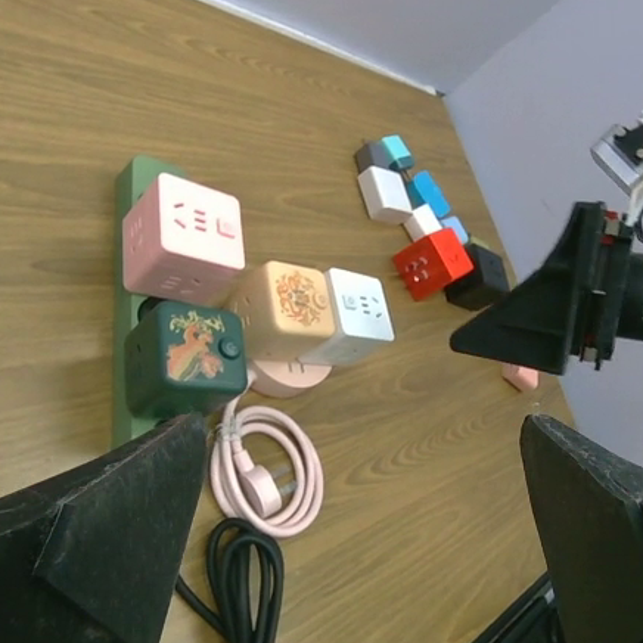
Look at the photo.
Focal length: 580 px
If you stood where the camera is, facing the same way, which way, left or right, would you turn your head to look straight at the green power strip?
left
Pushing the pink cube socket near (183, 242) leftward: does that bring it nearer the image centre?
no
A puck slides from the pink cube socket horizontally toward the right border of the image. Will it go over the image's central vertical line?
yes
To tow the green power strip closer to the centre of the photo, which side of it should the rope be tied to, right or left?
right
